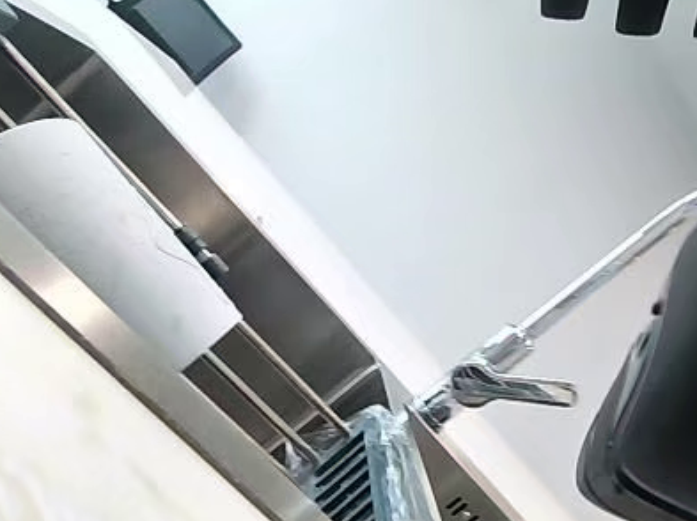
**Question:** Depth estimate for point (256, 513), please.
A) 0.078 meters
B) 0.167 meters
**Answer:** A

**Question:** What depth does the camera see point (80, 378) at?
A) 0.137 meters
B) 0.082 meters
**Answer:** B

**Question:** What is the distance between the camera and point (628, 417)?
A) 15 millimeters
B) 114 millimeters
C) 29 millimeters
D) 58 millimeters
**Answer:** B

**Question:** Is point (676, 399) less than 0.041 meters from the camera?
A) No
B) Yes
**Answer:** A

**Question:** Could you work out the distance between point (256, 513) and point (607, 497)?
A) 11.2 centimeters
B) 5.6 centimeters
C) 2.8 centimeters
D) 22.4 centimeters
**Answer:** A

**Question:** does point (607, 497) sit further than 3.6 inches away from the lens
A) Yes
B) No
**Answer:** A

